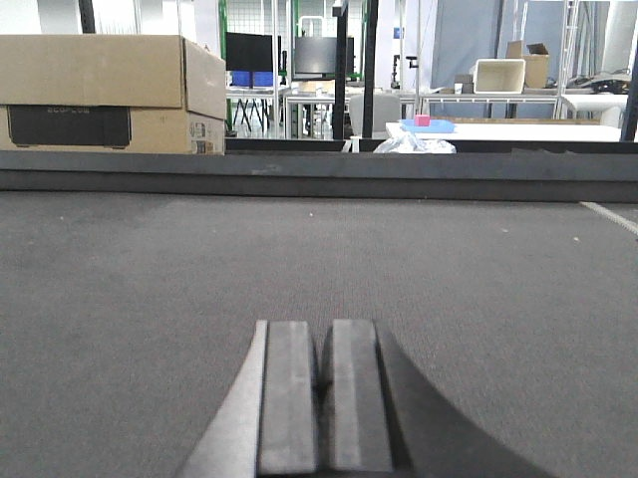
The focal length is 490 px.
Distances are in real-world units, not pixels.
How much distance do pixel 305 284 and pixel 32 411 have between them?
0.28m

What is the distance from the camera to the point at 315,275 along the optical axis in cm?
56.3

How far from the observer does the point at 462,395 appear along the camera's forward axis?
0.36 metres

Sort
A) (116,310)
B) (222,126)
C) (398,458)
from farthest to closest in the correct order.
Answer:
(222,126) > (116,310) > (398,458)

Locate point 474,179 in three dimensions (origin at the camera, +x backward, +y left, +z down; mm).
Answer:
(-900, -286, -77)

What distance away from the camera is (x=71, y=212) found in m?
0.83

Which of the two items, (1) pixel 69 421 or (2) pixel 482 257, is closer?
(1) pixel 69 421

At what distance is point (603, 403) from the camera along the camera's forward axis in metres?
0.35

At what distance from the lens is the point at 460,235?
69.4 cm

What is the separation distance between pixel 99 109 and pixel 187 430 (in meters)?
0.79

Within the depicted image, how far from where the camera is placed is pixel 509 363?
0.40 metres

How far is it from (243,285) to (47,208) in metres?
0.51

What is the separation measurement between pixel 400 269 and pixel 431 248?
0.289ft

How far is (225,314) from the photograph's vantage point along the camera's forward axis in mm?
474

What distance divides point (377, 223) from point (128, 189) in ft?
1.68

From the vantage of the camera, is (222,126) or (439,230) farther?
(222,126)

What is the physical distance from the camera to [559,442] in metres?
0.31

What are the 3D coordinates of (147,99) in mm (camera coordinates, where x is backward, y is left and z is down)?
(-938, 320, -232)

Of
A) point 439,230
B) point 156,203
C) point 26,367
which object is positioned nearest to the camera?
point 26,367

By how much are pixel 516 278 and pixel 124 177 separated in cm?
73.6

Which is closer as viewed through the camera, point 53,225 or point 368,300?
point 368,300

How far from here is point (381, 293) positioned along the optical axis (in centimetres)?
51.8

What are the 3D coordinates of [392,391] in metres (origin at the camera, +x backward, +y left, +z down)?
(-0.090, -0.014, 0.031)
